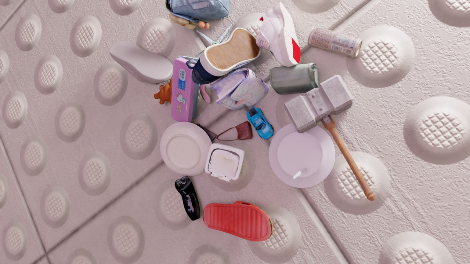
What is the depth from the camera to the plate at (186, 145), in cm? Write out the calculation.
Opposite edges: (186, 121), (186, 175)
Real span parallel to the image plane ≈ 16.8 cm
Span in pixels = 175 − 121 = 54 px
Focal length ≈ 340 px
Depth = focal length × real span ÷ span in pixels = 340 × 16.8 ÷ 54 = 105.8 cm
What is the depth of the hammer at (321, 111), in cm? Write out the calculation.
Opposite edges: (310, 90), (373, 200)
Real span parallel to the image plane ≈ 32.7 cm
Span in pixels = √((373 − 310)² + (200 − 90)²) = 127 px
Depth = focal length × real span ÷ span in pixels = 340 × 32.7 ÷ 127 = 87.5 cm
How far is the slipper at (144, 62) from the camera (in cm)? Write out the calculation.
Opposite edges: (109, 49), (171, 77)
Real span parallel to the image plane ≈ 23.4 cm
Span in pixels = √((171 − 109)² + (77 − 49)²) = 68 px
Depth = focal length × real span ÷ span in pixels = 340 × 23.4 ÷ 68 = 117.0 cm
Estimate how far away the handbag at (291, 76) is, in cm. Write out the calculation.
Opposite edges: (269, 82), (318, 76)
Real span parallel to the image plane ≈ 13.3 cm
Span in pixels = √((318 − 269)² + (82 − 76)²) = 49 px
Depth = focal length × real span ÷ span in pixels = 340 × 13.3 ÷ 49 = 92.3 cm
